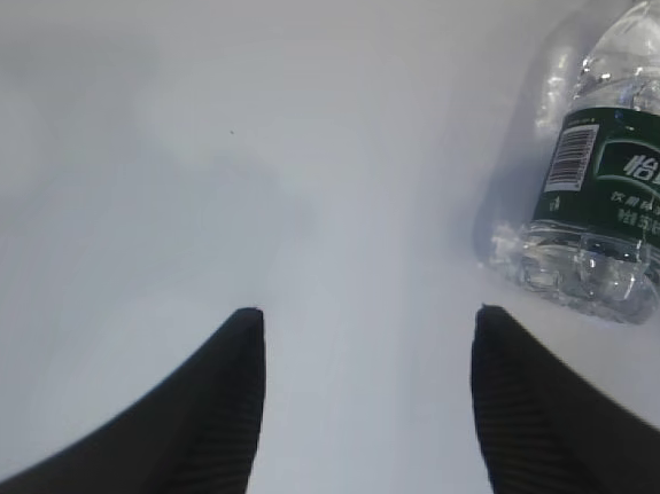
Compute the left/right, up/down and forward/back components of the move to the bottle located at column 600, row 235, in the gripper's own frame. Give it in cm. It's 9.7 centimeters to the right, 2.4 centimeters down and 11.1 centimeters forward in the gripper's frame.
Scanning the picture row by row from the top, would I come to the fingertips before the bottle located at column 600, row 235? No.
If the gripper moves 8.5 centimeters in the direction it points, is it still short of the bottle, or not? Yes
